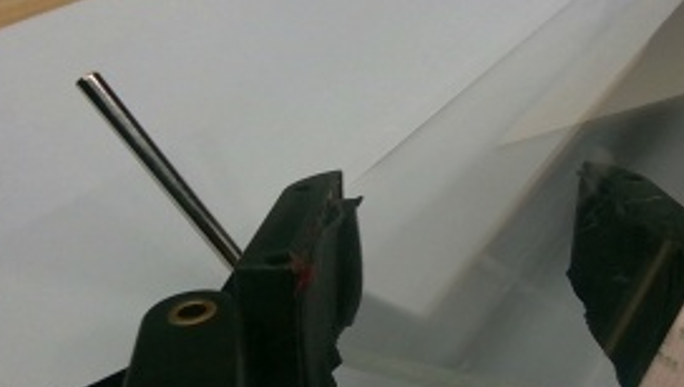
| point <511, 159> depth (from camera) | 0.20 m |
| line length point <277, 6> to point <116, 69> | 0.08 m |
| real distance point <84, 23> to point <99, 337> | 0.15 m |
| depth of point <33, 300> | 0.17 m |
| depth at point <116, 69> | 0.23 m |
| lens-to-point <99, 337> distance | 0.16 m |
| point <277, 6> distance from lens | 0.26 m |
